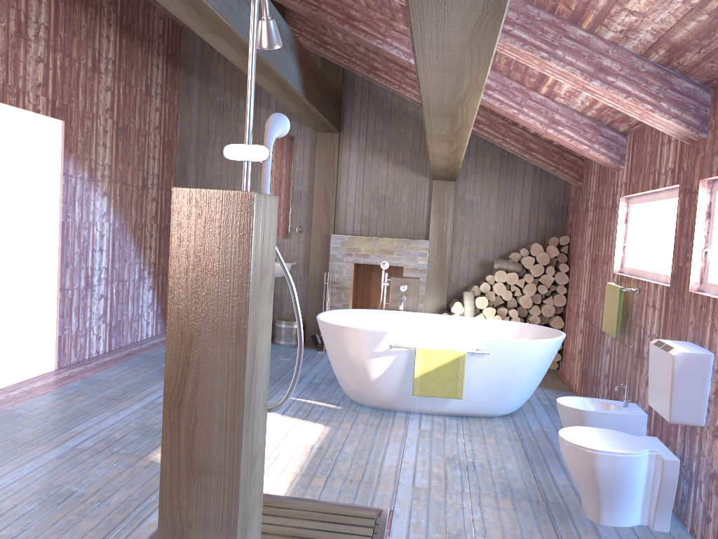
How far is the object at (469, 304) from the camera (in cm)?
671.6
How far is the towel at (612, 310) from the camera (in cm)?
443.2
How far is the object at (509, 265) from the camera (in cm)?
670.8
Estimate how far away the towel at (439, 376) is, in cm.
450.2
